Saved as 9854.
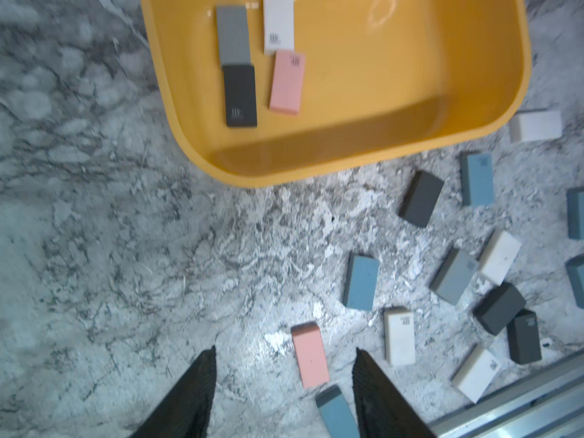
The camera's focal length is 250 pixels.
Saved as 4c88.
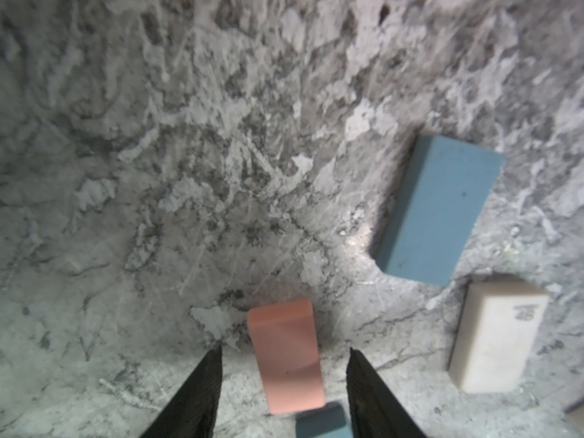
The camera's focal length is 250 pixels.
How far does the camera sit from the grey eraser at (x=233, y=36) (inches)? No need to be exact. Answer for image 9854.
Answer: 8
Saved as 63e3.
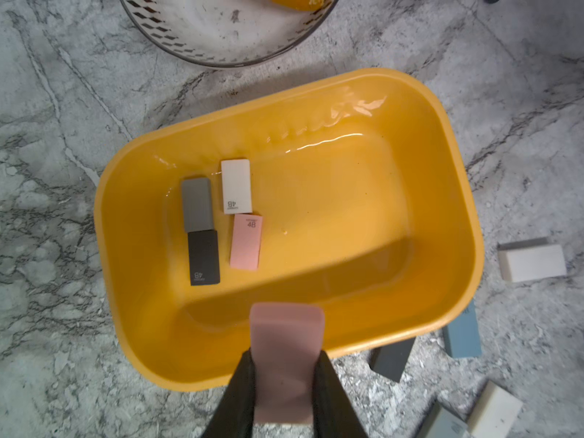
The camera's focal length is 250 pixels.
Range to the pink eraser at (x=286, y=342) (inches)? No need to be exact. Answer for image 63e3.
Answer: 3
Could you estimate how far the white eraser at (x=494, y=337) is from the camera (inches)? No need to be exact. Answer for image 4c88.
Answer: 4
